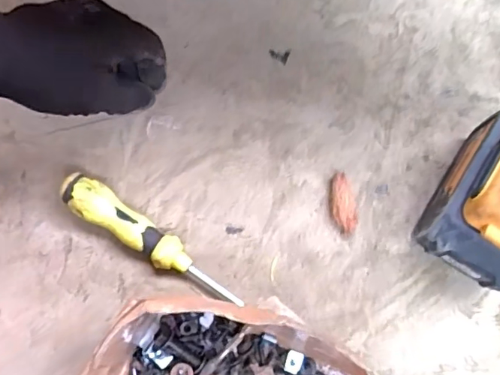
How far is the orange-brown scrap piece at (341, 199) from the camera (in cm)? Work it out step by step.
Edge pixels: (338, 171), (346, 234)
Actual size across the view ≈ 5.2 cm
Size in the image = √((346 - 338)² + (234 - 171)²) = 64 px
Focal length ≈ 510 px
Depth = focal length × actual size / size in the image = 510 × 5.2 / 64 = 41.4 cm
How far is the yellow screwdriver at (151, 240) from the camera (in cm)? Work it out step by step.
Edge pixels: (61, 183), (244, 304)
Actual size across the view ≈ 17.5 cm
Size in the image = √((244 - 61)² + (304 - 183)²) = 219 px
Depth = focal length × actual size / size in the image = 510 × 17.5 / 219 = 40.8 cm
